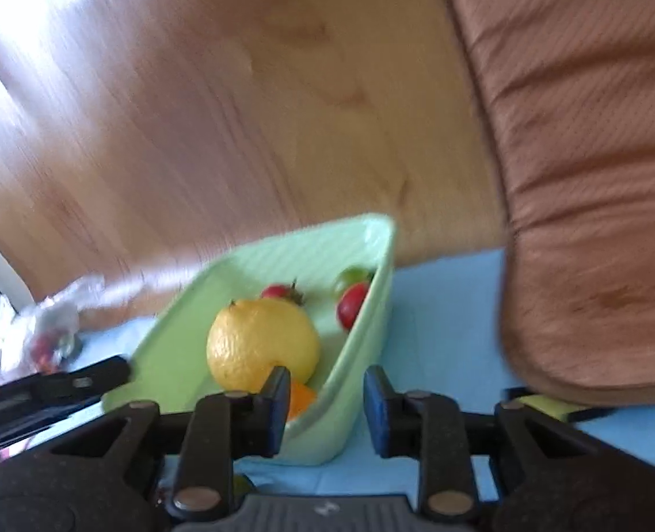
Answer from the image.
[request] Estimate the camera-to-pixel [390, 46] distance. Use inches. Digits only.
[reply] 9.9
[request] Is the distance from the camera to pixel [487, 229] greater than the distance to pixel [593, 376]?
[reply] yep
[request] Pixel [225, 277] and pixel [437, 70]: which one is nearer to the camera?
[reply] pixel [437, 70]
